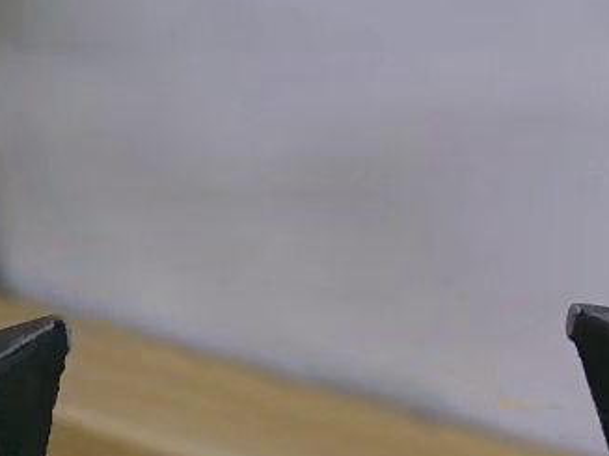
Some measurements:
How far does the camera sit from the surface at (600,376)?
9.8 cm

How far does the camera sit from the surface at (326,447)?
32.3 cm

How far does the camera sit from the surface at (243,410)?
33.5 cm

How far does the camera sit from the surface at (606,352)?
9.7 cm

